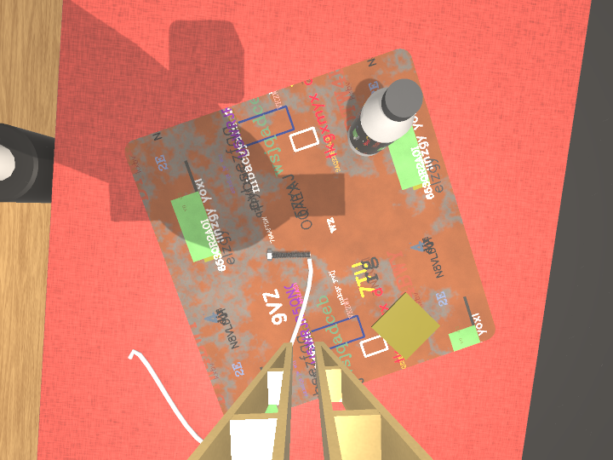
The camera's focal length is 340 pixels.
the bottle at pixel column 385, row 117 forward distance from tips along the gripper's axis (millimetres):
156
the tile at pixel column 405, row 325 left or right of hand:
right
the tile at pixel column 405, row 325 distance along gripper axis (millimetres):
281
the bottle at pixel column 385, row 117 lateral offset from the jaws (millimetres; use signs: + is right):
+71
